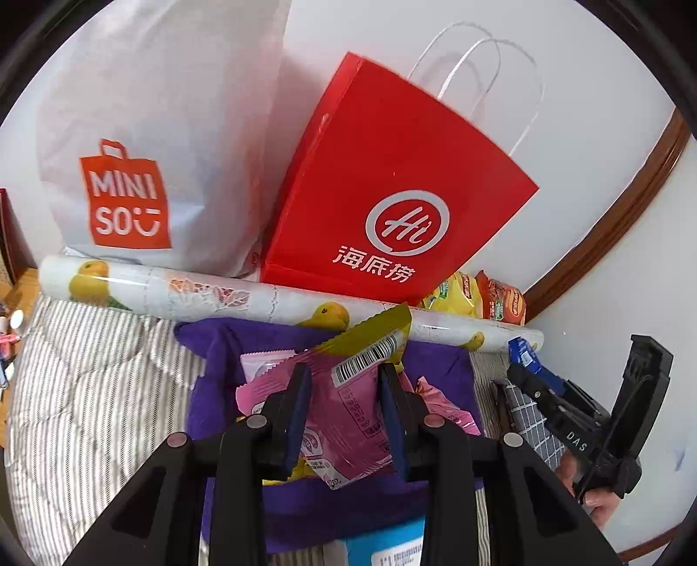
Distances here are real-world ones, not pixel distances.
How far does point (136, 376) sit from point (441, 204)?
336 mm

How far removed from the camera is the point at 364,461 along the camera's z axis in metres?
0.11

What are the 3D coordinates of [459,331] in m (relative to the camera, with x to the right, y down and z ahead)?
(0.165, 0.042, 0.356)

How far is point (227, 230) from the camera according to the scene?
222mm

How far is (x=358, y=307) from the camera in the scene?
0.931ft

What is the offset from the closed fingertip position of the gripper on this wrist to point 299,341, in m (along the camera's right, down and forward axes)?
(-0.045, 0.006, 0.140)

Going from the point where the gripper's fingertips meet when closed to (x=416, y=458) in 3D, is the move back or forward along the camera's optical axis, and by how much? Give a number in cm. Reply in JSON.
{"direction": "back", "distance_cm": 6.6}

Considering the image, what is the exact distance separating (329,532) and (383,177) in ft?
1.04

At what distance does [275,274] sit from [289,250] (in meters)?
0.04

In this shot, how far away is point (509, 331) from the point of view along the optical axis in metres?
0.43

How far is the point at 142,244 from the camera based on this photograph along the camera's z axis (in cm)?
17.9

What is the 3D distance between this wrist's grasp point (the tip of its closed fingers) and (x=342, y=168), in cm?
15.3

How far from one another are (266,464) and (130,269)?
226mm

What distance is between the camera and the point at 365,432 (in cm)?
11.8

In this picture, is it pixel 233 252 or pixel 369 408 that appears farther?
pixel 233 252

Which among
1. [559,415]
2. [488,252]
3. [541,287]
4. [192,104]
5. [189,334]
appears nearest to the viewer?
[192,104]

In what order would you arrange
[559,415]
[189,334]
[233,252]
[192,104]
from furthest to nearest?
[233,252], [189,334], [559,415], [192,104]

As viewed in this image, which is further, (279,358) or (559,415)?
(279,358)

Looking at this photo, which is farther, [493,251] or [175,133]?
[493,251]

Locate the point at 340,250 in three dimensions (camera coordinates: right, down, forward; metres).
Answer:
(-0.004, -0.053, 0.272)

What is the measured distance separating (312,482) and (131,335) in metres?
0.23

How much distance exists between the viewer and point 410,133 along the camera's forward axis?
0.554 ft

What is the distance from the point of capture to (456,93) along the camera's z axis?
0.23m

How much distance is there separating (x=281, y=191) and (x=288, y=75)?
136mm

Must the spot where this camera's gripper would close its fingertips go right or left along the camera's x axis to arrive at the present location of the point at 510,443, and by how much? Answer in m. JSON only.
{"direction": "right", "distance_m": 0.050}

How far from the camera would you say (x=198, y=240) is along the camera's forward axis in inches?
7.96

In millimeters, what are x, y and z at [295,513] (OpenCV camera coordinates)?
(-44, 193, 185)
